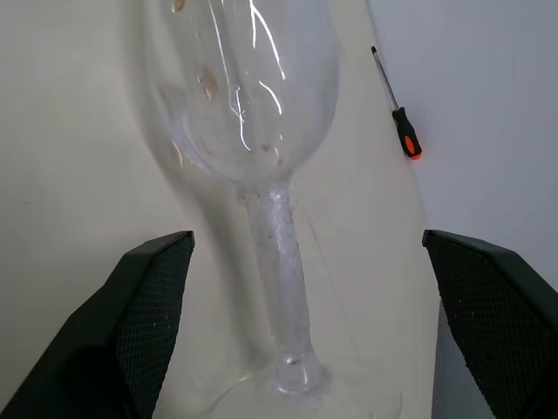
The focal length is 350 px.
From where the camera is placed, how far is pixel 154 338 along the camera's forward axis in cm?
7.3

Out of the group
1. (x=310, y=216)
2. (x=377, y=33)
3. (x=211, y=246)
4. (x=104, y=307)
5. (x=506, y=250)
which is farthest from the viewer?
(x=377, y=33)

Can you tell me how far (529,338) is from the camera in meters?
0.062

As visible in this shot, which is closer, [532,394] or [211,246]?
[532,394]

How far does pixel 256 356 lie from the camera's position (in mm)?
139

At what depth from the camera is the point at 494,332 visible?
0.070 meters

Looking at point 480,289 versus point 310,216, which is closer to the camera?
point 480,289

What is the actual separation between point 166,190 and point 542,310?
0.110 meters

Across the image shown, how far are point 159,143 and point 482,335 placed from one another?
4.40 inches

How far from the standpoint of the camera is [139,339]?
66 millimetres

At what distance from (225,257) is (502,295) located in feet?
0.309

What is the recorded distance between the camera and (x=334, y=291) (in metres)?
0.225

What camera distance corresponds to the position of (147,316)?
0.069m

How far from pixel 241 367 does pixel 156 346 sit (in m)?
0.070

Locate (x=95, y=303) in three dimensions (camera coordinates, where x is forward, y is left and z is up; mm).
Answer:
(62, 32, -17)

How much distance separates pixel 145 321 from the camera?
2.67 inches

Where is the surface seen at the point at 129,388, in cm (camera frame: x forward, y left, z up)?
(6.2, 2.6, -3.2)
